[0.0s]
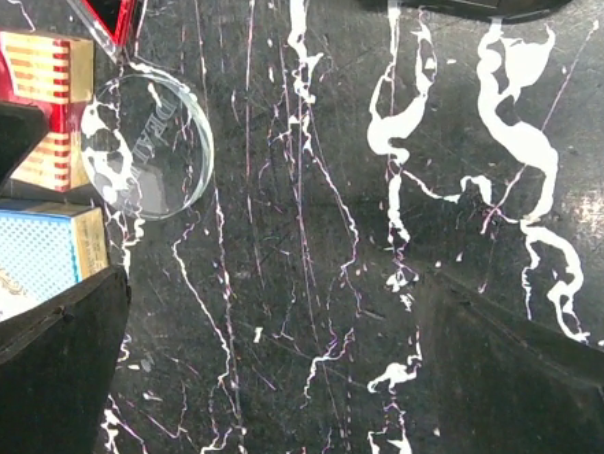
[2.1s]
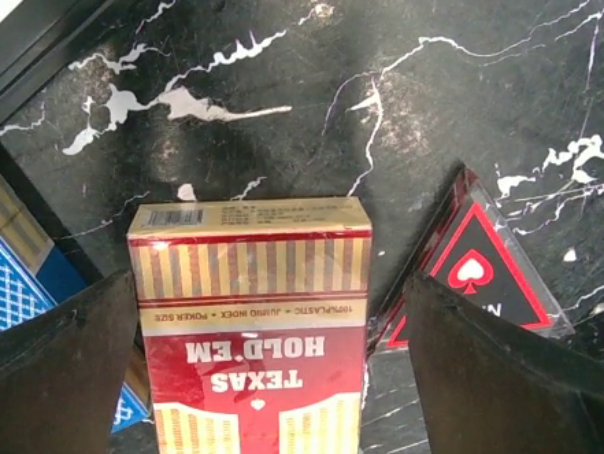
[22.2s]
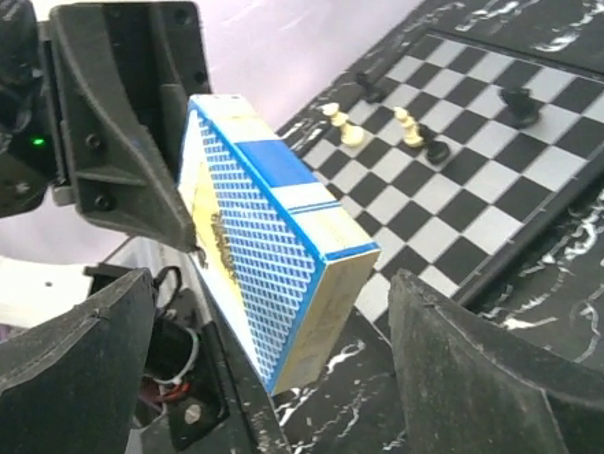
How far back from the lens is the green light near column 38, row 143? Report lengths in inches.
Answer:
Roughly 13.2 inches.
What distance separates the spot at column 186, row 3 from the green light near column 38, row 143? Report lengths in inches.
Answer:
Roughly 5.8 inches.
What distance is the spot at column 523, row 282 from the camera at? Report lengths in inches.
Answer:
Roughly 16.9 inches.
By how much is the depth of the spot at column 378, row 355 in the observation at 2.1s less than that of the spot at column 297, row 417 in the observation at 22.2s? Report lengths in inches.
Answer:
11.3 inches.
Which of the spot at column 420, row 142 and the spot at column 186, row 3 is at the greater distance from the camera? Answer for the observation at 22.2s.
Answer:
The spot at column 420, row 142.
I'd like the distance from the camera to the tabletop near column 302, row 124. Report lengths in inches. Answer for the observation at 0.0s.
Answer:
Roughly 8.3 inches.
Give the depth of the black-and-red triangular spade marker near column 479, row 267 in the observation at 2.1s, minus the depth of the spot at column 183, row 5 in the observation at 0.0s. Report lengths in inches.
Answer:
-1.6 inches.
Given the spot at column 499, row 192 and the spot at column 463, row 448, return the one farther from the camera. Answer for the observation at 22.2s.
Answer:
The spot at column 499, row 192.
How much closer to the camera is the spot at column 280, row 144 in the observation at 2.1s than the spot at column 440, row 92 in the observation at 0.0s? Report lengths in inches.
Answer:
1.5 inches.
